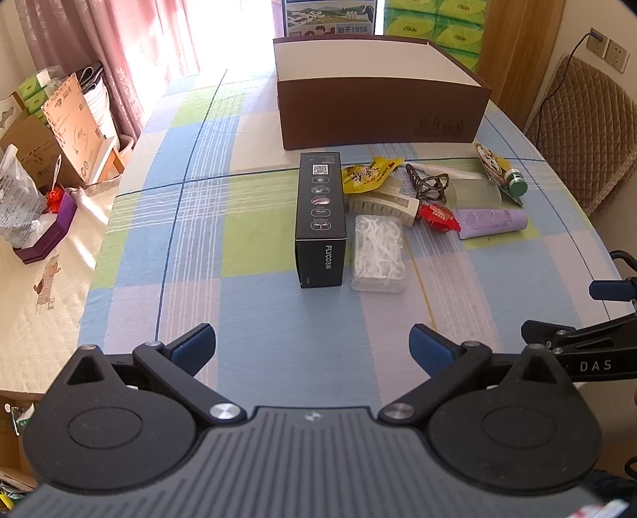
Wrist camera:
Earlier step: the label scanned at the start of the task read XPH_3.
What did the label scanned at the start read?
The label read XPH_3.
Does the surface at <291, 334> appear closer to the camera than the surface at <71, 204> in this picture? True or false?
true
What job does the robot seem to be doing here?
It might be about to sort or pack the small items on the table, though nothing is being held yet.
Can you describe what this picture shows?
A robot gripper faces a table with a checked cloth, holding a large brown box, a tall black box and a cluster of small household items, with more boxes and packages around the room.
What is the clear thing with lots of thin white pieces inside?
A clear plastic container
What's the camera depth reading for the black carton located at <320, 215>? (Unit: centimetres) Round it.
26 centimeters
